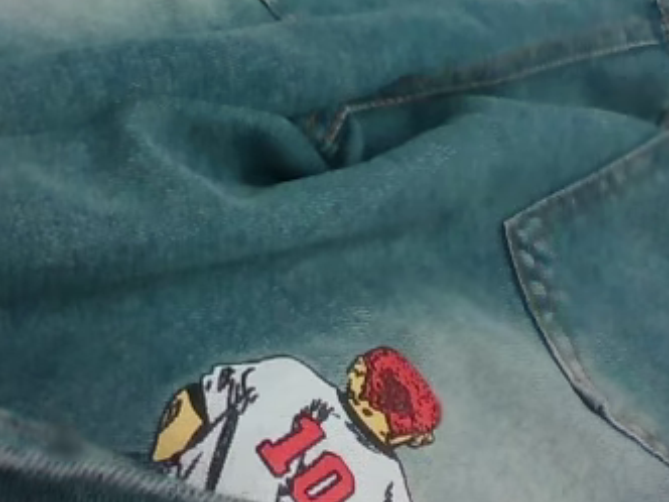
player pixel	(303, 456)
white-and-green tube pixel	can't see any white-and-green tube
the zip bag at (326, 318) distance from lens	zip bag not found
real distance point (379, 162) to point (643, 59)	15.3 centimeters
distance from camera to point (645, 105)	42.7 centimeters
